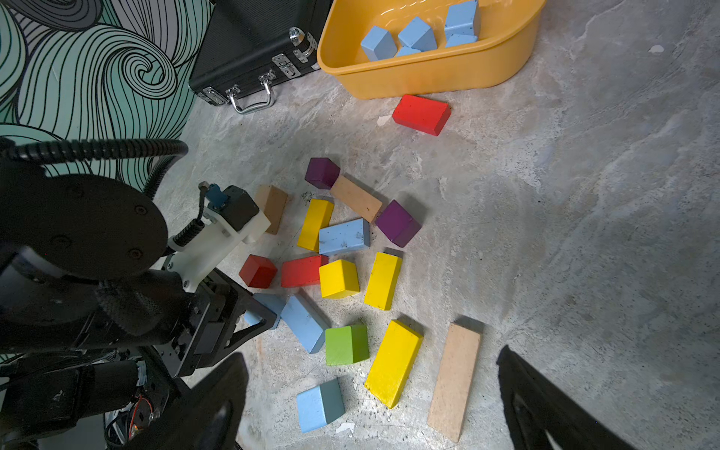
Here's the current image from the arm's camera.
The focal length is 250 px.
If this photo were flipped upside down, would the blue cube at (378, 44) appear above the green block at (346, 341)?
no
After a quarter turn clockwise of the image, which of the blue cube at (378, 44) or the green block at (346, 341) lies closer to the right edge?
the blue cube
